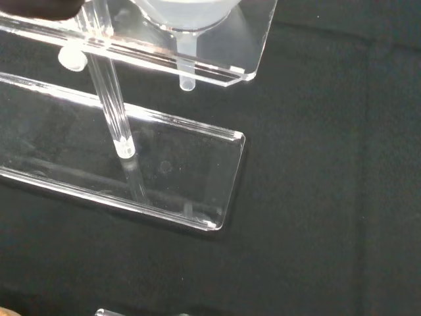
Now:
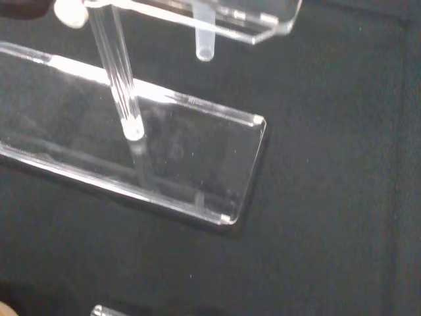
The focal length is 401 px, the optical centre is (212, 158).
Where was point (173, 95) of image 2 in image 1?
[160, 115]
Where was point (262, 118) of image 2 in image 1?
[241, 134]
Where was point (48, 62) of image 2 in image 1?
[43, 90]
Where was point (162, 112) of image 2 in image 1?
[151, 131]
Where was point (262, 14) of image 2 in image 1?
[231, 67]
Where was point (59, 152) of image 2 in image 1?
[58, 172]
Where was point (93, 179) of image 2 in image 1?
[90, 195]
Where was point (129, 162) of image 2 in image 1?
[122, 177]
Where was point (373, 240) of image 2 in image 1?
[343, 239]
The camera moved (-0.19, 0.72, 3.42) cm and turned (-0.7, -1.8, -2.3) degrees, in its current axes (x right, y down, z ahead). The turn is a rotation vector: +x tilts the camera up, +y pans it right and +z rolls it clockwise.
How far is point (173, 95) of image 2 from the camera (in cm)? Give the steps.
In image 1: (160, 115)
Lens distortion: small
Without the rotation = (160, 115) rotated by (0.7, 1.8, 2.3) degrees = (175, 108)
Parallax in y = 108 - 95 = 13 px
Pixels from centre = 108 - 158 = -50 px
Depth = (focal length * move down - pixels from centre * move ahead) / parallax = (401 * 0.72 - (-50) * 3.42) / 13 = (288.72 - (-171)) / 13 = 459.72 / 13 = 35.4 cm
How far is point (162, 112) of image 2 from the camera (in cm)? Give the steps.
In image 1: (151, 131)
Lens distortion: small
Without the rotation = (151, 131) rotated by (0.7, 1.8, 2.3) degrees = (165, 124)
Parallax in y = 124 - 112 = 12 px
Pixels from centre = 124 - 158 = -34 px
Depth = (focal length * move down - pixels from centre * move ahead) / parallax = (401 * 0.72 - (-34) * 3.42) / 12 = (288.72 - (-116.28)) / 12 = 405 / 12 = 33.8 cm
